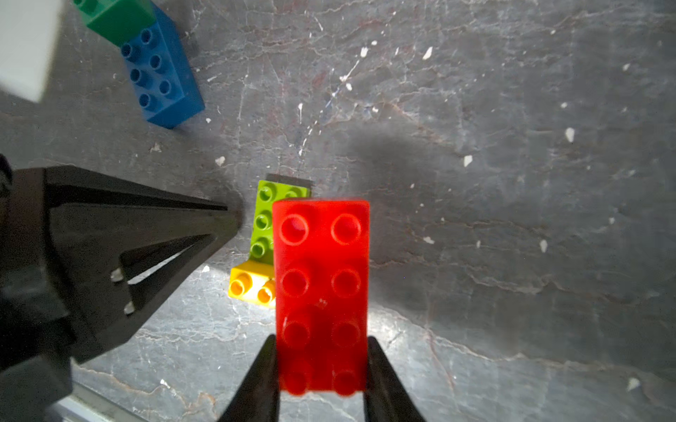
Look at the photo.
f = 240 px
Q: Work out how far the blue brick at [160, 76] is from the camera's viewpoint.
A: Approximately 14.4 cm.
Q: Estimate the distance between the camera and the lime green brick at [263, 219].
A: Approximately 14.2 cm.
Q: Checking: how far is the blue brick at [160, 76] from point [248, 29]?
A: Approximately 6.1 cm.
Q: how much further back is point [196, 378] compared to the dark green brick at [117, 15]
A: Approximately 3.6 cm.
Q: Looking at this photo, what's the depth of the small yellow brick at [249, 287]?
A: Approximately 13.0 cm.
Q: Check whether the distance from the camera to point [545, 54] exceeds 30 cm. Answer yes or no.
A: No.
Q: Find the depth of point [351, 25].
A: Approximately 13.9 cm.
